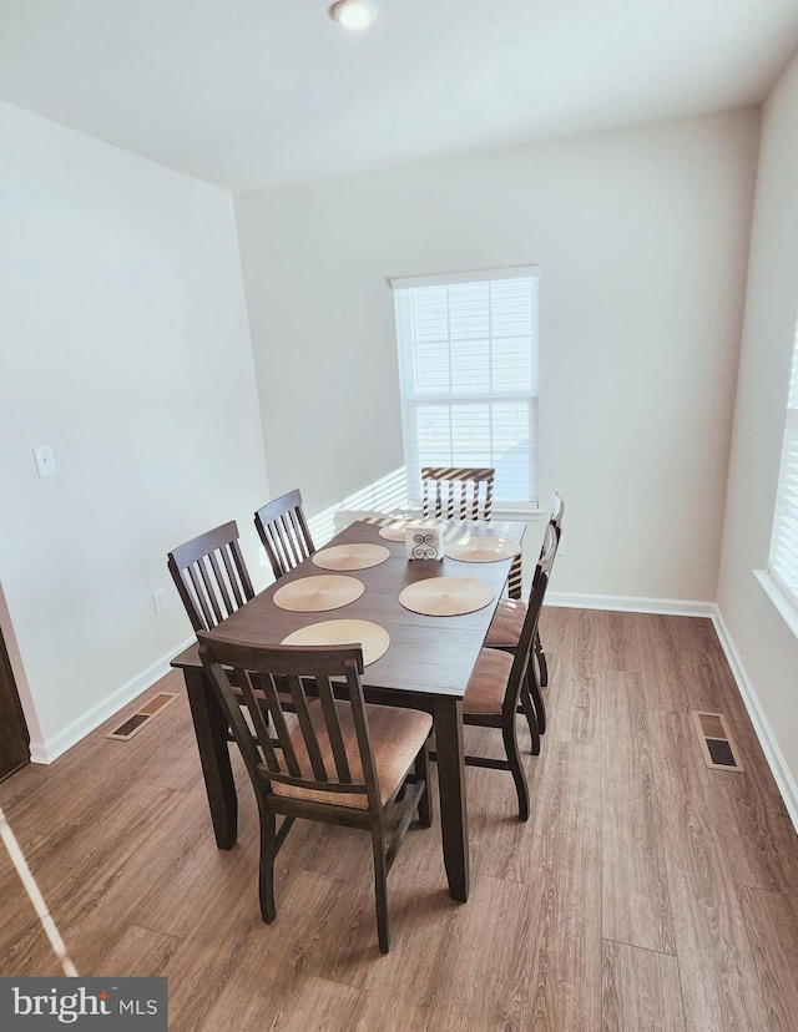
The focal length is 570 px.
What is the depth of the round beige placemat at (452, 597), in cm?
204.9
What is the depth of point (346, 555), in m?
2.52
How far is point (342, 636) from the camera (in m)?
1.81
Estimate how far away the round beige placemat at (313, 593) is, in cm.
215.0
